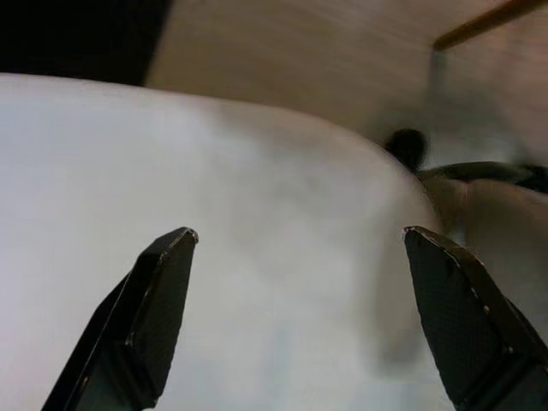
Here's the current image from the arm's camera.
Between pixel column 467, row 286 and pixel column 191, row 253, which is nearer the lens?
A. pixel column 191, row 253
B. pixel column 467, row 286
B
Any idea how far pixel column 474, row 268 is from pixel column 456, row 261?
0.4 cm
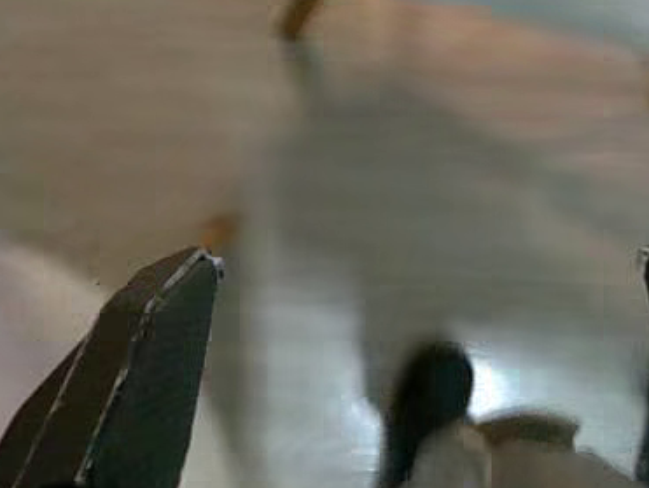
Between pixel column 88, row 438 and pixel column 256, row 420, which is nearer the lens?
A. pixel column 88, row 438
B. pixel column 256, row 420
A
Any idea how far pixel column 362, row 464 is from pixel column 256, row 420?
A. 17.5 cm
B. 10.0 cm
B
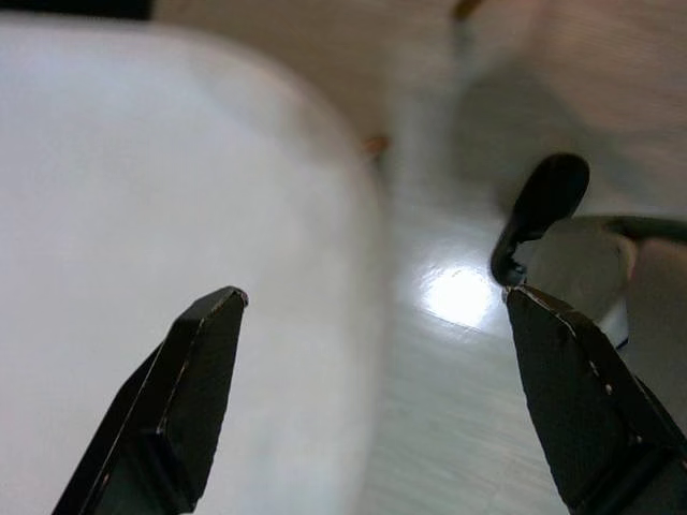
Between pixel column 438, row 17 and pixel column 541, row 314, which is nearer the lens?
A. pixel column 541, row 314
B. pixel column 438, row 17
A
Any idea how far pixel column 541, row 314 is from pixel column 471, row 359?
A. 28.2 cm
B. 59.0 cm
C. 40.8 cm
B
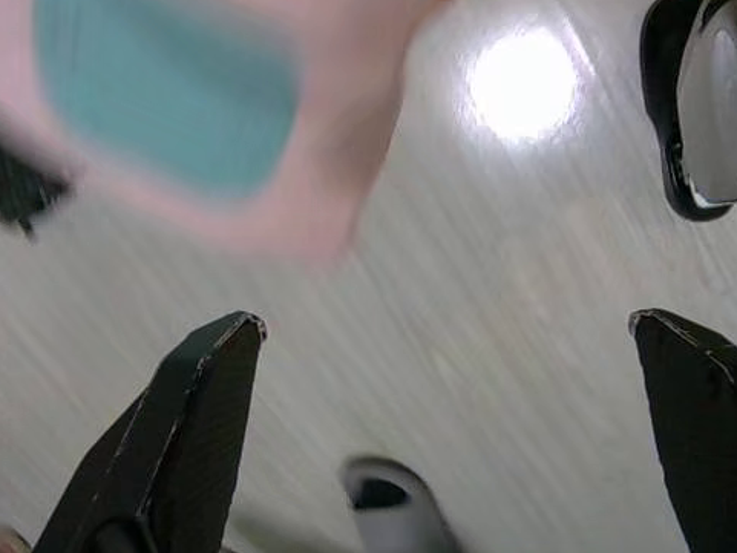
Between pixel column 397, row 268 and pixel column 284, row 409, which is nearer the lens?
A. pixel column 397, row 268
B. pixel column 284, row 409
A
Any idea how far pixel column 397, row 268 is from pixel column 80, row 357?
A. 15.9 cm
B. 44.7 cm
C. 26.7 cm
B
